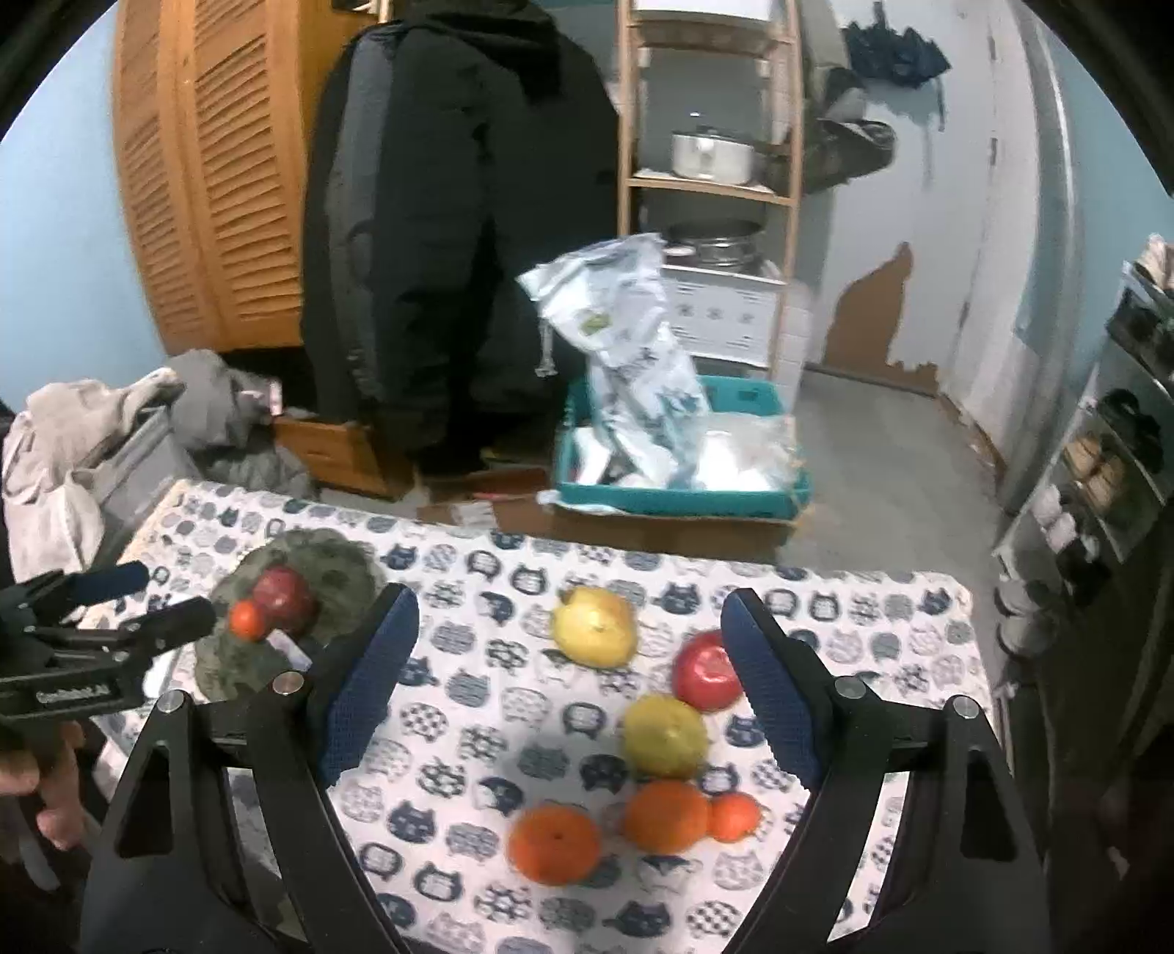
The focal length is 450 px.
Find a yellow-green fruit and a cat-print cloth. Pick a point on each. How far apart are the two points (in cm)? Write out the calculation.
Yellow-green fruit: pixel (593, 627), depth ≈ 35.6 cm
Cat-print cloth: pixel (495, 726), depth ≈ 34.1 cm
Difference across the image ≈ 12.2 cm
Depth difference = 35.6 - 34.1 = 1.5 cm
Straight-line distance = sqrt(difference across the image^2 + depth difference^2) = sqrt(12.2^2 + 1.5^2) = 12.3 cm
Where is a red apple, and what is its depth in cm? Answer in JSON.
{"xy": [706, 684], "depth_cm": 32.5}
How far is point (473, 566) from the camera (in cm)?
44.8
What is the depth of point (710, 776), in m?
0.307
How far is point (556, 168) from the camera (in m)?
0.569
